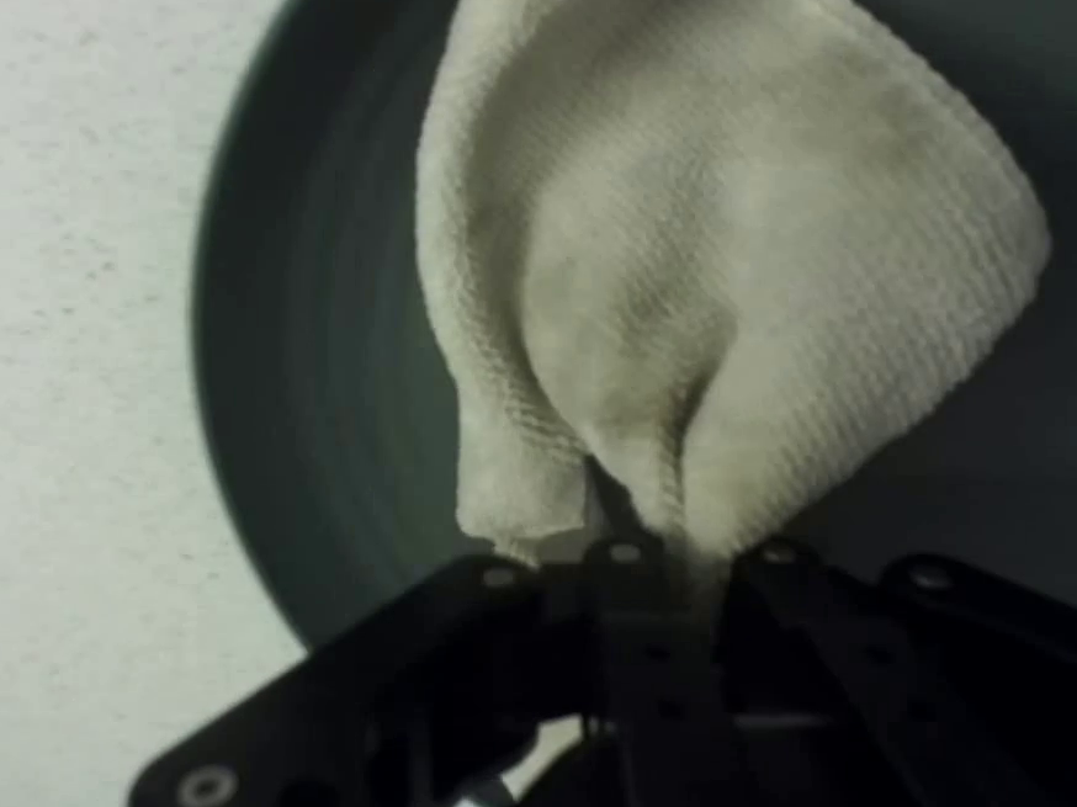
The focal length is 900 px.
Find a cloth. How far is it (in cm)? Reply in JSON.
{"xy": [733, 228], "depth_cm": 14.9}
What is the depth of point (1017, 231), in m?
0.132
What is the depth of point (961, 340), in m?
0.134
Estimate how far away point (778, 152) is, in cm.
14.6
